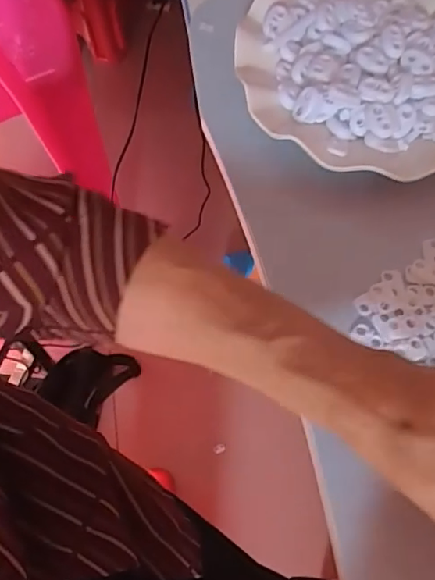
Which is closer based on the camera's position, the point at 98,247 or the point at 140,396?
the point at 98,247

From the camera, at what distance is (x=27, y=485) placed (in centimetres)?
35.2

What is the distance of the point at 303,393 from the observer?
21.4 centimetres

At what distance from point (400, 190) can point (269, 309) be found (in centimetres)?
13.9

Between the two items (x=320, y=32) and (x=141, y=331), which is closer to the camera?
(x=141, y=331)

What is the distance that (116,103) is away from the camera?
1454mm

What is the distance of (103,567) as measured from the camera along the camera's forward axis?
0.337 metres

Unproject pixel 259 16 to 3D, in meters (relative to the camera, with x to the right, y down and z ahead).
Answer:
(0.029, -0.181, 0.367)

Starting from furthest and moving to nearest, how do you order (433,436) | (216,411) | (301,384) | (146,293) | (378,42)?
(216,411)
(378,42)
(146,293)
(301,384)
(433,436)

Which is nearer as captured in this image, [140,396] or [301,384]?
[301,384]

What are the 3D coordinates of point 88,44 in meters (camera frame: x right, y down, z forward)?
(-0.323, -0.621, 1.433)

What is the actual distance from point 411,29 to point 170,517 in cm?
37.9

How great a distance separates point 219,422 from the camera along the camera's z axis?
97.2 cm

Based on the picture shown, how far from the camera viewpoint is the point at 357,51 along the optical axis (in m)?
0.342

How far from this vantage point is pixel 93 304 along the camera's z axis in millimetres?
272

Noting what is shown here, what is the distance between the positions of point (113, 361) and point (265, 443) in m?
0.324

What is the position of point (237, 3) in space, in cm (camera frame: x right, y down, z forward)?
(1.4, -19.6, 38.0)

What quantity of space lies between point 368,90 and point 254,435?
0.731 m

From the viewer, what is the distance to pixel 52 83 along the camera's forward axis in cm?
84.2

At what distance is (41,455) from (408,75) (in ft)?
1.099

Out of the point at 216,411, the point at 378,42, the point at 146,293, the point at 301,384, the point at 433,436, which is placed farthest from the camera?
the point at 216,411

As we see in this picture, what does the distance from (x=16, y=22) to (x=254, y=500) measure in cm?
92.0

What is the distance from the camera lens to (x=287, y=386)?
21.9 cm
